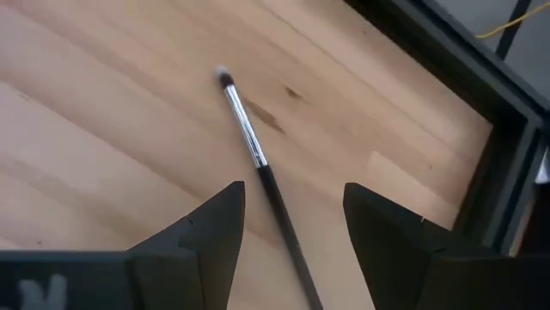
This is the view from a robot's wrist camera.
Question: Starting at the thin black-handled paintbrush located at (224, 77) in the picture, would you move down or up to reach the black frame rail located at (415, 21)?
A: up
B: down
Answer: A: up

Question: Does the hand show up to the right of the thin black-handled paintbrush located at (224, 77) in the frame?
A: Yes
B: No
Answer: A: Yes

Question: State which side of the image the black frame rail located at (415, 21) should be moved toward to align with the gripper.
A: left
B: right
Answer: A: left

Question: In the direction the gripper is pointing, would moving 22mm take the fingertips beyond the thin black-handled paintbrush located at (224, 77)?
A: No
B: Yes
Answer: A: No

